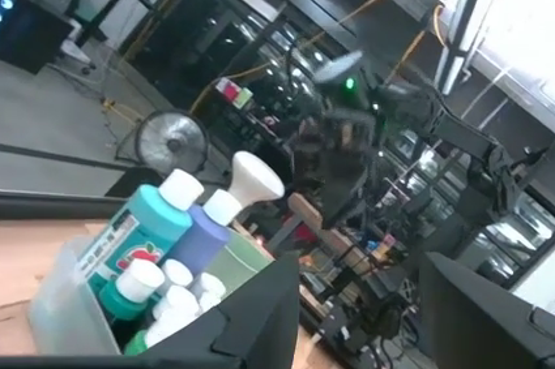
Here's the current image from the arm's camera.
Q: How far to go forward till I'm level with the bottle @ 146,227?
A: 19.4 cm
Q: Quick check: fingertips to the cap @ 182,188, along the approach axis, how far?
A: 21.6 cm
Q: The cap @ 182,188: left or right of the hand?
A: Left
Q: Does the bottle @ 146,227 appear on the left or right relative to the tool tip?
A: Left
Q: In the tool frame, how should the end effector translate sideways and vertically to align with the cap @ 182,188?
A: Left by 12.5 cm / down by 5.1 cm
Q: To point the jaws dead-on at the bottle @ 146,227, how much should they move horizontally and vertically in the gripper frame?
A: Left by 14.7 cm / down by 7.5 cm
